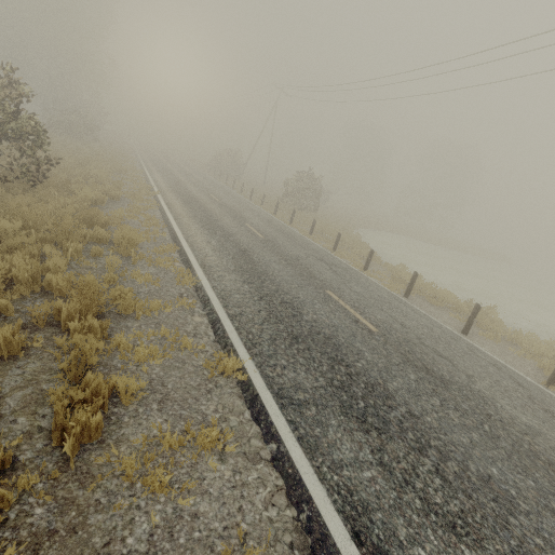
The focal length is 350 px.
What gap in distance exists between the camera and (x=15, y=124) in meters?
10.9

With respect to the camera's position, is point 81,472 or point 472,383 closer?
point 81,472

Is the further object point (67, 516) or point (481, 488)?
point (481, 488)

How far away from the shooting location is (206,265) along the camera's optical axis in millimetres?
9324

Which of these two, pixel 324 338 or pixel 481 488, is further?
pixel 324 338

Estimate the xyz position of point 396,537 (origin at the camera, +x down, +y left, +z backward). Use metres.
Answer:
(2.52, -1.15, -3.42)

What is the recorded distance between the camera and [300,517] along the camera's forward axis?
3.46 meters

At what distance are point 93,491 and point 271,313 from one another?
15.6 feet

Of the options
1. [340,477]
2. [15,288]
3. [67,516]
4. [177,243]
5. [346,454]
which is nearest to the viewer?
[67,516]

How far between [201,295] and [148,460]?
4.33m

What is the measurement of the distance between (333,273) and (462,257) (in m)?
32.3

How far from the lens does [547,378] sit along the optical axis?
9445 mm

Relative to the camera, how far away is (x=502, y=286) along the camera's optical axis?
87.7 feet

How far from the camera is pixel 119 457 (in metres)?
3.51

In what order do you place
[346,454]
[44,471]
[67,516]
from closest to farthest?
[67,516] < [44,471] < [346,454]

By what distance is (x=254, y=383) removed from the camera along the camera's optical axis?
16.7ft

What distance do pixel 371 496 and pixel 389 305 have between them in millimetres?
7411

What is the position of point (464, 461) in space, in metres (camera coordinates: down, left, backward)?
(2.44, -2.48, -4.68)
